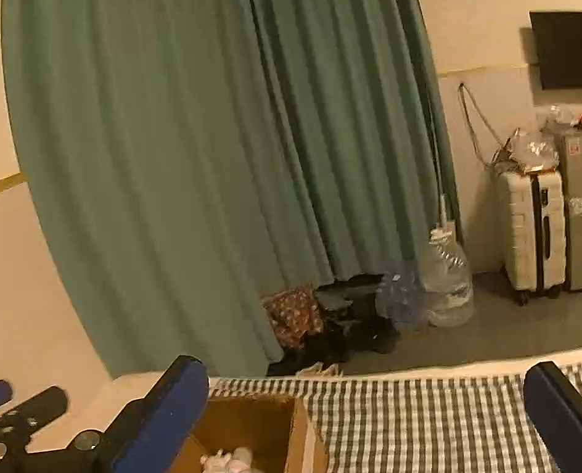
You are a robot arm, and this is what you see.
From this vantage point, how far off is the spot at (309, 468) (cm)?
It's about 41.4 cm away.
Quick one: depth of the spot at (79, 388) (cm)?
It's about 76.5 cm away.
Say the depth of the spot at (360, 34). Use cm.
About 185.9 cm.
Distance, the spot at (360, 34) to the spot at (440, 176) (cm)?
Around 91.6 cm.
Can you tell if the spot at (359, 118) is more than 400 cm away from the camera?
Nope.
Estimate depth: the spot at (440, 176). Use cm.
Close to 194.9 cm.
